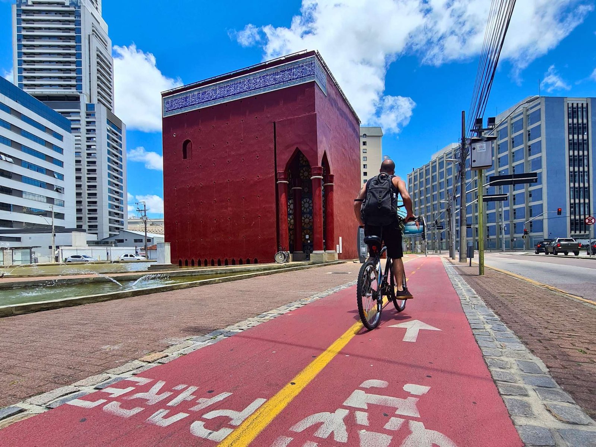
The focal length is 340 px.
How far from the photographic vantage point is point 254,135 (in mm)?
25156

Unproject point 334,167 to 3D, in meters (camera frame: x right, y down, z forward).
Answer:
(2.90, -4.46, 26.53)

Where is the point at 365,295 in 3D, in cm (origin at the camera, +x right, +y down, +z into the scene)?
(80, 86, 402)

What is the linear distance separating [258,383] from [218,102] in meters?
27.2

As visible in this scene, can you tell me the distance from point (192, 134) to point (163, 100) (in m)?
5.31

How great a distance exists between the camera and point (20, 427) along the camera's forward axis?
2.07m

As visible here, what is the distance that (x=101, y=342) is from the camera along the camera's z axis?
387cm

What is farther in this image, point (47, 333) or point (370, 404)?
point (47, 333)

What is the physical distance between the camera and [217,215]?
2619 cm

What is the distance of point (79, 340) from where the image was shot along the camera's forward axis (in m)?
3.95

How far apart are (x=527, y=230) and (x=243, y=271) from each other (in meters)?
67.8

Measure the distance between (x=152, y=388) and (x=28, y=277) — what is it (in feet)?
49.4

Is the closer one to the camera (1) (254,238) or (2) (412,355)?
(2) (412,355)

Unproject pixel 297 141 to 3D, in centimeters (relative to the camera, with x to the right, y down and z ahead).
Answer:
(-1, -570, 2342)

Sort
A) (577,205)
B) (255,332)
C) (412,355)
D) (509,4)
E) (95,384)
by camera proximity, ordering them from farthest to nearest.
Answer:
(577,205)
(509,4)
(255,332)
(412,355)
(95,384)

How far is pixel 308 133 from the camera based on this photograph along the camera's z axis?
2311cm

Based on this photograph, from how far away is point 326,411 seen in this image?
7.27 ft

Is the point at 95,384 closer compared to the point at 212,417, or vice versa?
the point at 212,417

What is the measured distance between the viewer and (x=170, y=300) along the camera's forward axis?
696 centimetres

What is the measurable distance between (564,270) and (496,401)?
15465mm

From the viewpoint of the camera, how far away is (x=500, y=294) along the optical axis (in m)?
7.06

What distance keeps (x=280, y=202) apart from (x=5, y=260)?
89.7ft

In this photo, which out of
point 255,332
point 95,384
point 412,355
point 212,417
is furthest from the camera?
point 255,332
